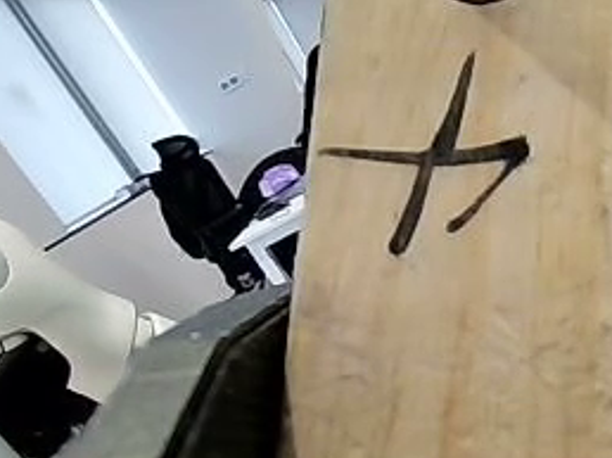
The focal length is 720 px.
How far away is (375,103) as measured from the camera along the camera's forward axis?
0.097 m

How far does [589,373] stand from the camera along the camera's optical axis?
73 mm

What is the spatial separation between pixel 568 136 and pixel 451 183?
0.016 m

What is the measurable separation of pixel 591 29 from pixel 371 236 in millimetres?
41

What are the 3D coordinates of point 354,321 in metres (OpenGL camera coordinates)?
(0.006, -0.011, -0.082)

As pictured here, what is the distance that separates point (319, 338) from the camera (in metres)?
0.082

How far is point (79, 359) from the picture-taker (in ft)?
1.073

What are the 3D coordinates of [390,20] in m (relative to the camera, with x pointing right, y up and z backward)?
(0.012, 0.029, -0.101)

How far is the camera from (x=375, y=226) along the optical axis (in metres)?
0.090

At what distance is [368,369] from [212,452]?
0.79 inches

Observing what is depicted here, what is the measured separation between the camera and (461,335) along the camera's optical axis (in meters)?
0.079

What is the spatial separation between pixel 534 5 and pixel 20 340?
0.889 feet

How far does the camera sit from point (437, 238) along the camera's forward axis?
0.279ft

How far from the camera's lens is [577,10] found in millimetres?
94

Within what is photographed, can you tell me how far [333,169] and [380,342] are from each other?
2.7cm

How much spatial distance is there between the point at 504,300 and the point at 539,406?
1.3cm

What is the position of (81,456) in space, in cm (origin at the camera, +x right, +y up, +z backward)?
(-1.9, -2.0, -6.7)

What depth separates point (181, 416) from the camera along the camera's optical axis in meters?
0.067
